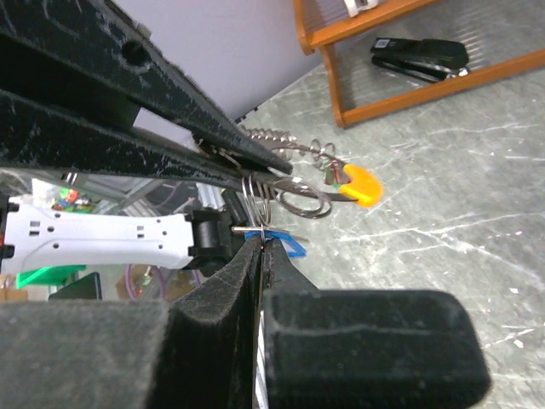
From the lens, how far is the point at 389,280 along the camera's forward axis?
46.3 cm

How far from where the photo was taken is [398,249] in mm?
469

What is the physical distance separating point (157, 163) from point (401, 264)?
0.417 m

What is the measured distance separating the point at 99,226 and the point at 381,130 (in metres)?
0.418

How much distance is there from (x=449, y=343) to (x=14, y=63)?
0.118m

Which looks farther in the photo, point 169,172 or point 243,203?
point 243,203

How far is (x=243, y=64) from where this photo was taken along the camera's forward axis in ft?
1.987

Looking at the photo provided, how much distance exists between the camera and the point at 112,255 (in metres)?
0.371

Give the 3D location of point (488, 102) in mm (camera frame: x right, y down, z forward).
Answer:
(295, -140, 466)

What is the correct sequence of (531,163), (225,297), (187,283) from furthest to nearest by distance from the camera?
(187,283)
(531,163)
(225,297)

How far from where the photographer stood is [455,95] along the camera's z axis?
0.490 metres

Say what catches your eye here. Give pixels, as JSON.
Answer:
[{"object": "blue key", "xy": [287, 241]}]

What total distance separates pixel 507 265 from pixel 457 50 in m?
0.283

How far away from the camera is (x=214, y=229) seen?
45.6 cm

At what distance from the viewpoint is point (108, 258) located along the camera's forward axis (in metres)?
0.372

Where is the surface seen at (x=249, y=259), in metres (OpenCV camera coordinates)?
(-0.010, 0.019, 0.112)

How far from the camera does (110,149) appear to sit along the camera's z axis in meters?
0.106

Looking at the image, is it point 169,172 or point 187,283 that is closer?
point 169,172
